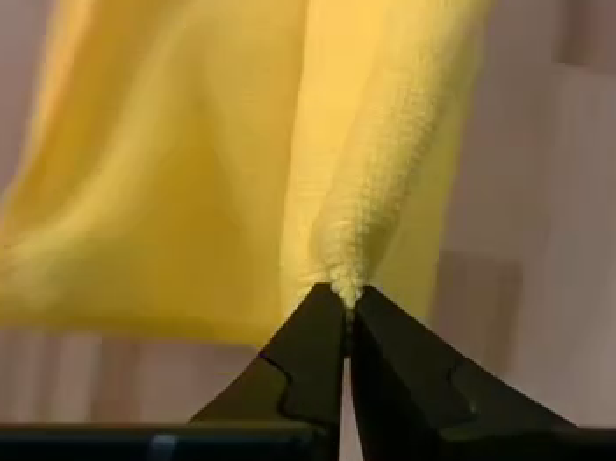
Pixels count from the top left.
distance from camera to the spot at pixel x=13, y=114 ... 150mm
the spot at pixel x=479, y=284 depth from viewpoint ... 184mm
the spot at pixel x=265, y=165 z distance from camera ... 160mm
the spot at pixel x=195, y=121 depth estimate ... 156mm
